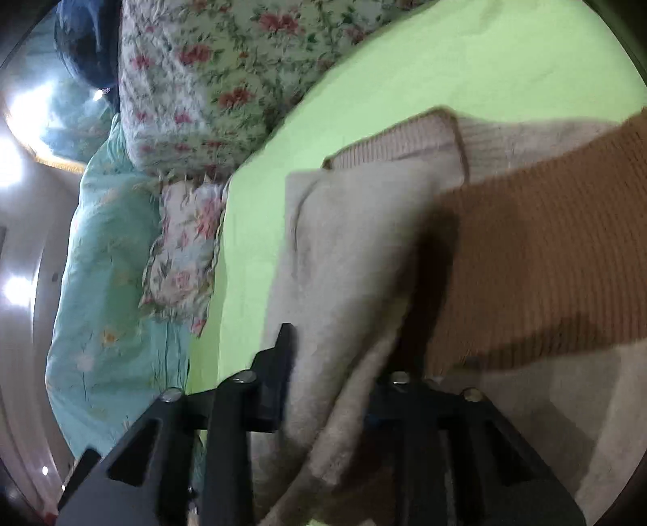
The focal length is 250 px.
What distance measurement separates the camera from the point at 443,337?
4.25 inches

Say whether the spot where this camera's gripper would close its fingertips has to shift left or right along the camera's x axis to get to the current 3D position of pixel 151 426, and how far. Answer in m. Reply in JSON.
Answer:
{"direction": "left", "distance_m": 0.052}

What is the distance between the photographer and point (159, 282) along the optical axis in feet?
1.86

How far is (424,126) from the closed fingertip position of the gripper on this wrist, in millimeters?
141

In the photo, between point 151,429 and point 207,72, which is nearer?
point 151,429

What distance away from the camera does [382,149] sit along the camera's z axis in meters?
0.16

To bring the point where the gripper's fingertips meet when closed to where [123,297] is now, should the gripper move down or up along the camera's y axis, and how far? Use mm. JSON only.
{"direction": "down", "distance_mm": 46}

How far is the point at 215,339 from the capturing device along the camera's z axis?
0.50 metres

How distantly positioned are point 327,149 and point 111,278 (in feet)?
2.10

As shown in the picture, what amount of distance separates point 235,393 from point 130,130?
24.05 inches

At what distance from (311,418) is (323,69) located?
34.7 centimetres

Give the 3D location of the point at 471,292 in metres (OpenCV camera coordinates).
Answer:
(0.071, 0.012, 0.101)

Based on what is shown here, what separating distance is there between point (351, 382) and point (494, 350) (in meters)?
0.07

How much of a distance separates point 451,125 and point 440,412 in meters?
0.14

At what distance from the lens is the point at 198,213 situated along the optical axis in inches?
21.07

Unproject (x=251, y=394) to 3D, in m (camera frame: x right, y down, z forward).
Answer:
(-0.023, 0.042, 0.073)

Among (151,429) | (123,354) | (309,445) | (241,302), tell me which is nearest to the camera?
(151,429)

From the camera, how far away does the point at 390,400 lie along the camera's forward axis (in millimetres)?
72

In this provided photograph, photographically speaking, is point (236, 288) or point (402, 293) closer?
point (402, 293)

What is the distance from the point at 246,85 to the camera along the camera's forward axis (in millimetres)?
271

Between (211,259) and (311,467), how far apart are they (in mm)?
571

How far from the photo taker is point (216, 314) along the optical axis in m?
0.52

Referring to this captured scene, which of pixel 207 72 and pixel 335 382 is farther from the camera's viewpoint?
pixel 207 72

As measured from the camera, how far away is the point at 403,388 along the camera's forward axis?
75mm

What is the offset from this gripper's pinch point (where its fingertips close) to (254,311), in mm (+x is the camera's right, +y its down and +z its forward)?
(-94, 25, 203)

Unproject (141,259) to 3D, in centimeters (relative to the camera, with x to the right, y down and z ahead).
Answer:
(-50.1, -2.1, 56.4)

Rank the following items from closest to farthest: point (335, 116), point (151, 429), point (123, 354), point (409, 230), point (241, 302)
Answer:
1. point (151, 429)
2. point (409, 230)
3. point (335, 116)
4. point (241, 302)
5. point (123, 354)
